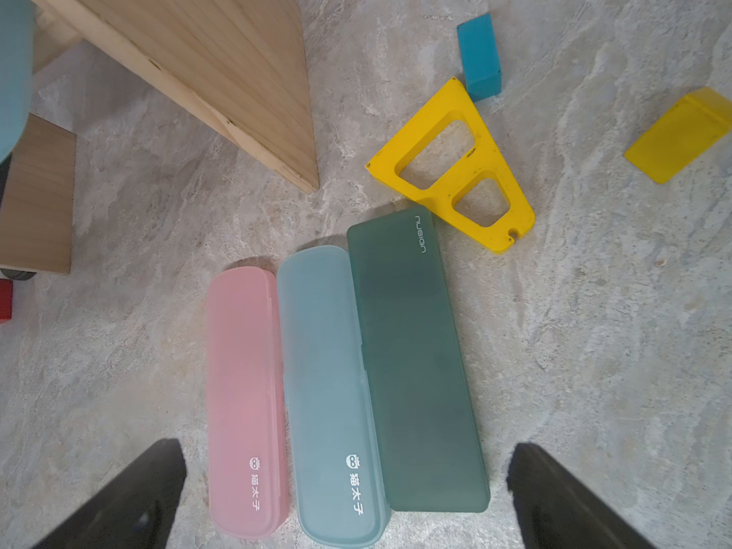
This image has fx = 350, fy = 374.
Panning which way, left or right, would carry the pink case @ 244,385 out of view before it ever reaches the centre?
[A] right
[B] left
[A]
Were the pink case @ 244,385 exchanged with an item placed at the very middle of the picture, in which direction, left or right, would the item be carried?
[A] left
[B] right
[A]
